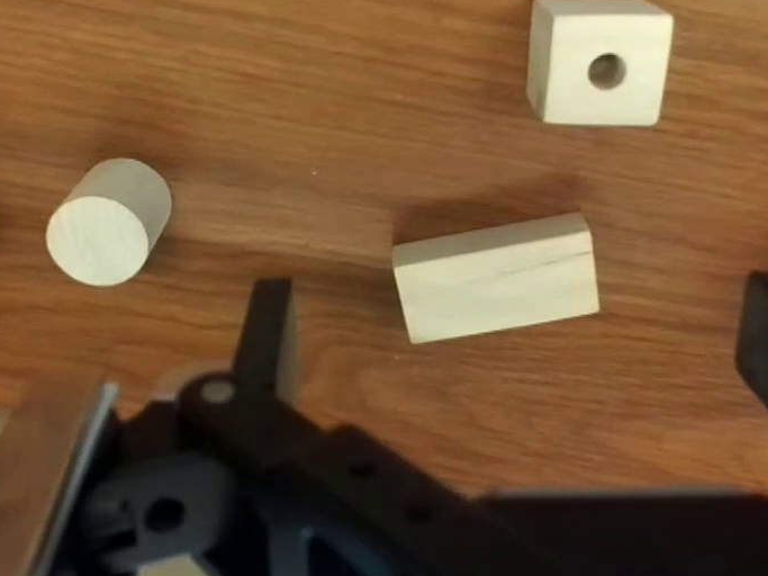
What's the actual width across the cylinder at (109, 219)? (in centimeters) 2.8 centimeters or so.
